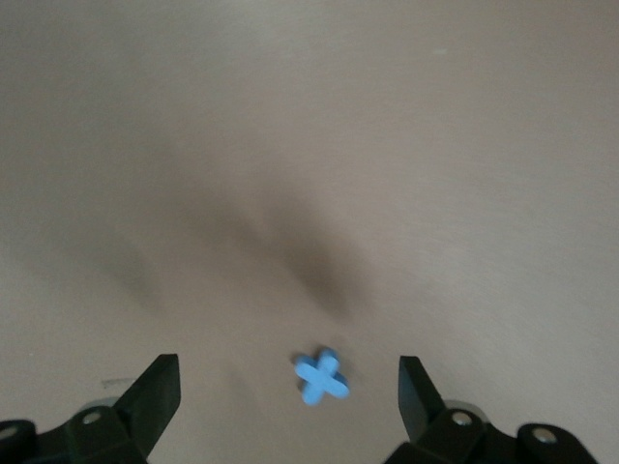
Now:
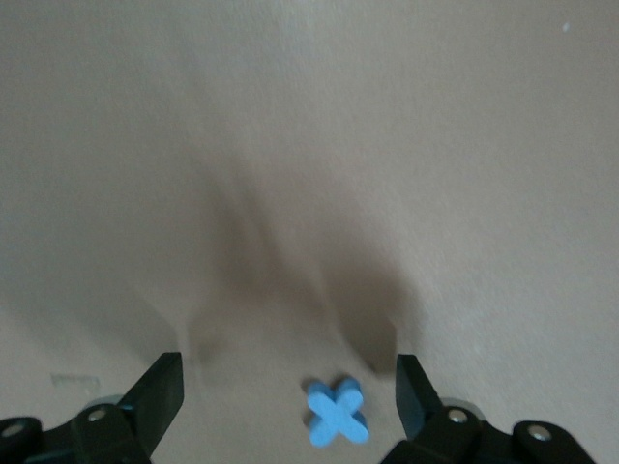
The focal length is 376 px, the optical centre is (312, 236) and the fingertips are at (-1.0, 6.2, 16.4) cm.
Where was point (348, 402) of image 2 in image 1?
[327, 366]
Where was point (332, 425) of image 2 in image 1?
[318, 386]
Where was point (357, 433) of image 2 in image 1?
[339, 390]
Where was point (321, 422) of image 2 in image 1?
[309, 385]
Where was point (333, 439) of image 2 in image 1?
[321, 396]
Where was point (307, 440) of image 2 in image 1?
[301, 400]
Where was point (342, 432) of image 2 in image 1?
[327, 390]
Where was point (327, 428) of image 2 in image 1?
[314, 389]
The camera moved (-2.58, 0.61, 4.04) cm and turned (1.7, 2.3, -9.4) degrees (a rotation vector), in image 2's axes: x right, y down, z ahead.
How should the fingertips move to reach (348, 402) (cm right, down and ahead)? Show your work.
Match in image 1: (327, 366)
Lens distortion: small
Corrected for the turn = (327, 366) rotated by (-1.7, -2.3, 9.4) degrees = (289, 378)
Disparity in x = 289 − 348 = -59 px
Pixels from centre = 289 − 312 = -23 px
Depth = (focal length × move right − pixels from centre × move ahead) ÷ disparity = (376 × (-2.58) − (-23) × 4.04) ÷ (-59) = (-970.08 − (-92.92)) ÷ (-59) = -877.16 ÷ (-59) = 14.9 cm
Right of the camera = (x − centre x) × depth ÷ focal length = (348 − 312) × 14.9 ÷ 376 = 1.4 cm
Down from the camera = (y − centre y) × depth ÷ focal length = (402 − 236) × 14.9 ÷ 376 = 6.6 cm
From the fingertips = (right, down, depth) − fingertips = (1.4, 6.6, 14.9) − (-1.0, 6.2, 16.4) = (2.4, 0.4, -1.5) cm
If I closed now, would that point be between the fingertips? maybe
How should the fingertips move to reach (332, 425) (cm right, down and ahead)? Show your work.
Match in image 1: (318, 386)
Lens distortion: small
Corrected for the turn = (318, 386) rotated by (-1.7, -2.3, 9.4) degrees = (277, 397)
Disparity in x = 277 − 332 = -55 px
Pixels from centre = 277 − 312 = -35 px
Depth = (focal length × move right − pixels from centre × move ahead) ÷ disparity = (376 × (-2.58) − (-35) × 4.04) ÷ (-55) = (-970.08 − (-141.4)) ÷ (-55) = -828.68 ÷ (-55) = 15.1 cm
Right of the camera = (x − centre x) × depth ÷ focal length = (332 − 312) × 15.1 ÷ 376 = 0.8 cm
Down from the camera = (y − centre y) × depth ÷ focal length = (425 − 236) × 15.1 ÷ 376 = 7.6 cm
From the fingertips = (right, down, depth) − fingertips = (0.8, 7.6, 15.1) − (-1.0, 6.2, 16.4) = (1.8, 1.4, -1.3) cm
If I closed now, would that point be between the fingertips? maybe
